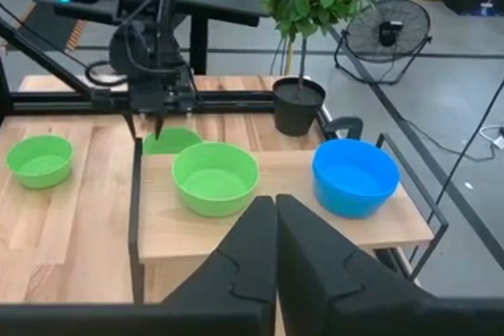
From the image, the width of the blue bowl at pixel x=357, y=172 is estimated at 11.5 cm.
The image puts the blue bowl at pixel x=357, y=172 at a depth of 62.8 cm.
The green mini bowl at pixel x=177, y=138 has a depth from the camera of 88.5 cm.
